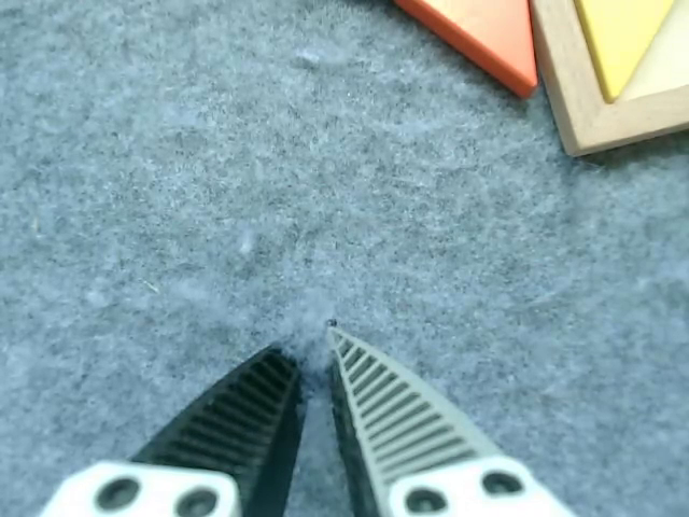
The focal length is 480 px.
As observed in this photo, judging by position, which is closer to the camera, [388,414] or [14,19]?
[388,414]

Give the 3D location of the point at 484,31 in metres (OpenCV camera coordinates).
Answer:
(0.037, -0.059, 0.127)

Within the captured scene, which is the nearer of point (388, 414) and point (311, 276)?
point (388, 414)

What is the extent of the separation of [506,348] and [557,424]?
0.023 meters

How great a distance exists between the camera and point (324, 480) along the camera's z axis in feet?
0.418

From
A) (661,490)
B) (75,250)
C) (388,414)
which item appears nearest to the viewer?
(388,414)

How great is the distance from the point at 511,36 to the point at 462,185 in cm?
4.0

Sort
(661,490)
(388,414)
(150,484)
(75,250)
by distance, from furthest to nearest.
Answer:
(75,250), (661,490), (388,414), (150,484)

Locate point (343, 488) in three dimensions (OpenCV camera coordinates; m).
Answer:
(0.000, 0.059, 0.125)

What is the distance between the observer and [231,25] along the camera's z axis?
14.3 cm

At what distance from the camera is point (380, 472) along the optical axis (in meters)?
0.079

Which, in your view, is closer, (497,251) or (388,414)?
(388,414)

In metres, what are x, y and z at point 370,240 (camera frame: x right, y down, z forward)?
(0.008, -0.005, 0.133)

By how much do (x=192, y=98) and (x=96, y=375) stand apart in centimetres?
8.3

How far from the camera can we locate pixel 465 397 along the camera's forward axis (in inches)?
4.99

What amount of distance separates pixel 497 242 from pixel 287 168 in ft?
0.201

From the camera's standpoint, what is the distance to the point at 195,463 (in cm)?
8.2

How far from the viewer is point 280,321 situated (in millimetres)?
133

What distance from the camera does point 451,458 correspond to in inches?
3.12

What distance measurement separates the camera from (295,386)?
114 mm

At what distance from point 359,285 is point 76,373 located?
3.27 inches

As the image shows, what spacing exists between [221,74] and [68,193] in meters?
0.057

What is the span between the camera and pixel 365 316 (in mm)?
131
